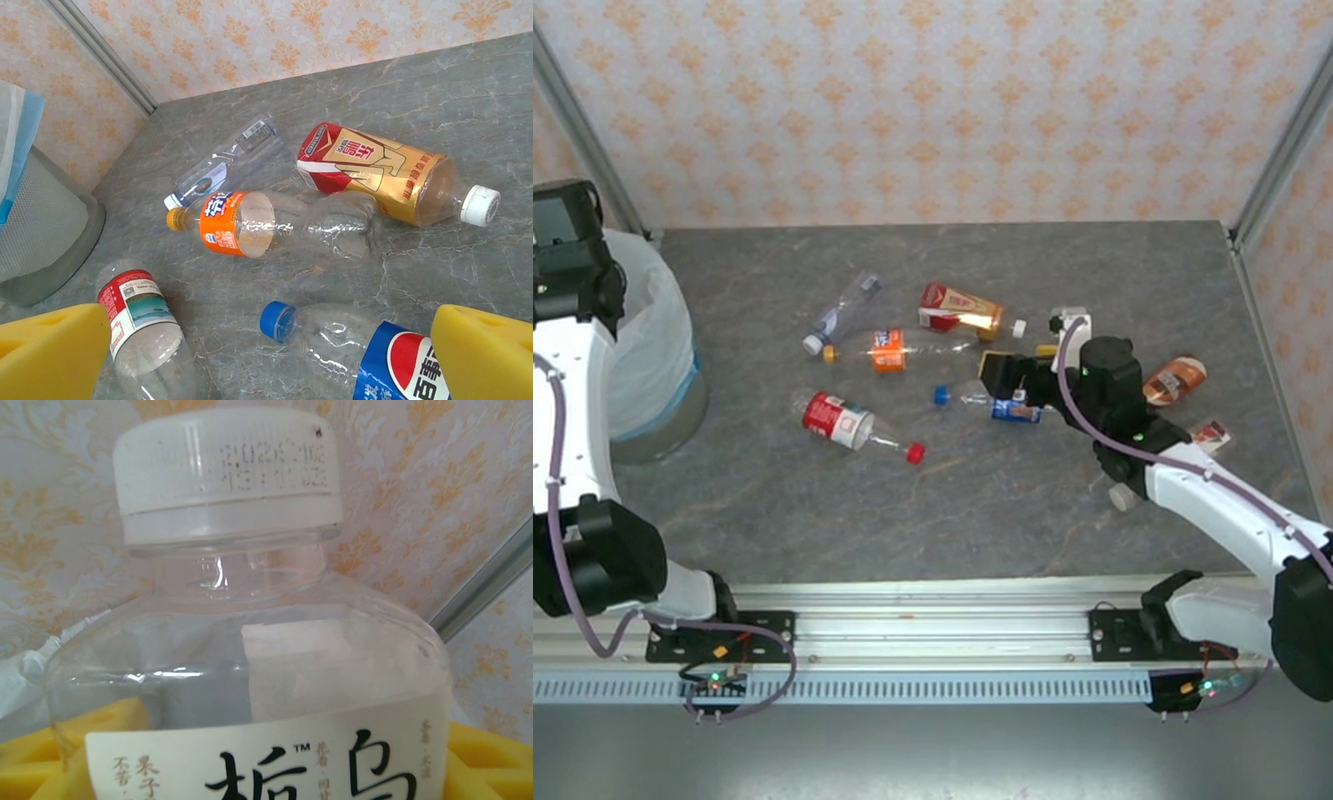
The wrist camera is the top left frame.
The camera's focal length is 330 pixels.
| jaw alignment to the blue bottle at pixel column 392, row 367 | 7 centimeters to the right and 10 centimeters down |
